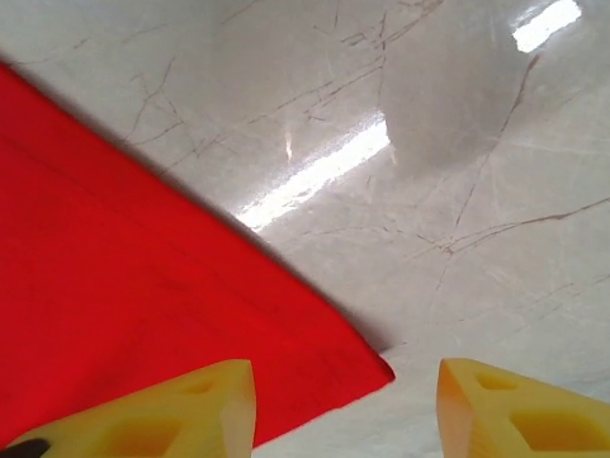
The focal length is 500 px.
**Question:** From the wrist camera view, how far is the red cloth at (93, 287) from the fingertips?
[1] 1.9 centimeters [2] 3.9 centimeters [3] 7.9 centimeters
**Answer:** 3

